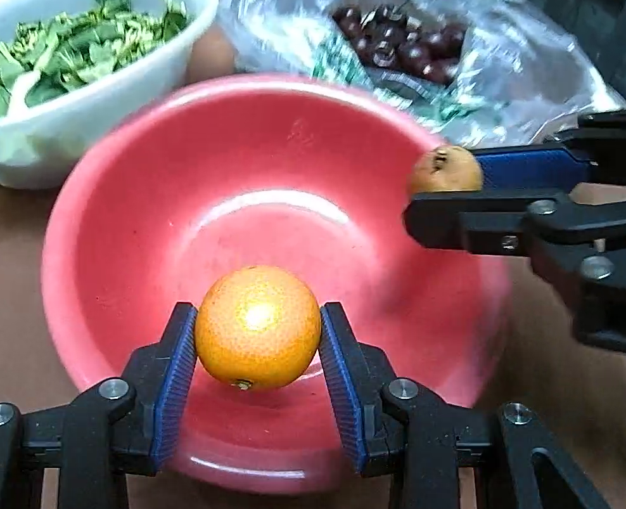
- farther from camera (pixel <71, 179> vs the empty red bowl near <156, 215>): empty red bowl near <156, 215>
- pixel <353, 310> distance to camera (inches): 8
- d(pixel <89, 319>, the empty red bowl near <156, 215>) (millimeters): 77
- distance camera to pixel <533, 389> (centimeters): 19
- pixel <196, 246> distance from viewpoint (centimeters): 20
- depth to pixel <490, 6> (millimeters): 243
